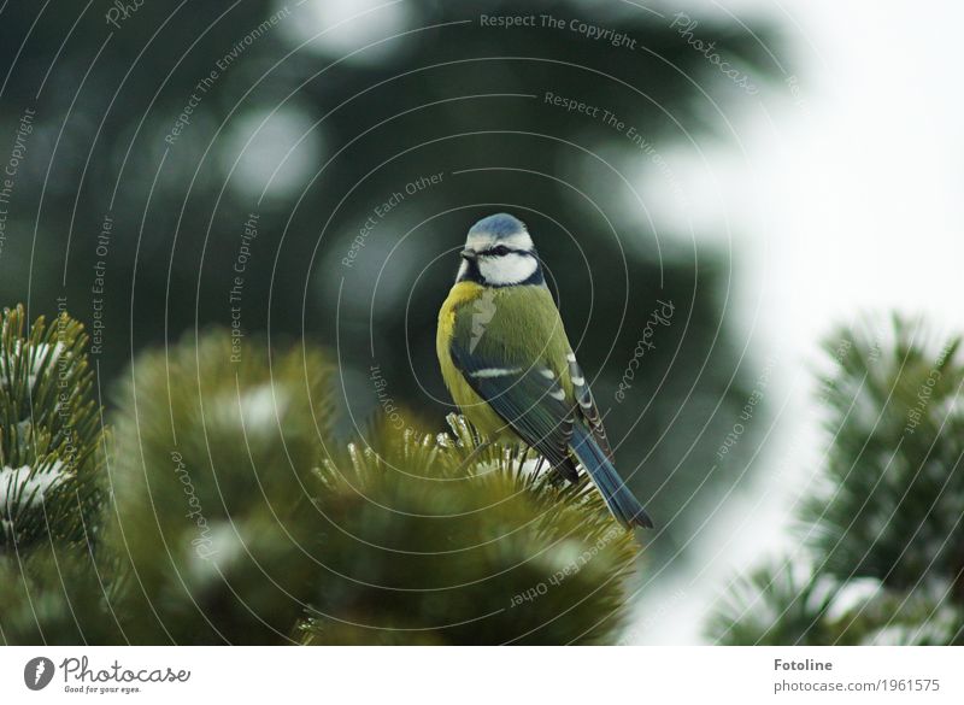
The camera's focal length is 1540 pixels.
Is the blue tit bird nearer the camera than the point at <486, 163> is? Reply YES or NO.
YES.
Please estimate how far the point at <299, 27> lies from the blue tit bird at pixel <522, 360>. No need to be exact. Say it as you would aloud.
Twenty-one centimetres.
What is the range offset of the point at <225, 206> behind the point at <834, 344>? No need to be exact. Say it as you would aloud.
Twenty-one centimetres.
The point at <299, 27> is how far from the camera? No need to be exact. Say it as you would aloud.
Sixty-three centimetres.
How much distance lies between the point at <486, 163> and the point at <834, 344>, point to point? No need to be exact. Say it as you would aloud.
Twenty-three centimetres.
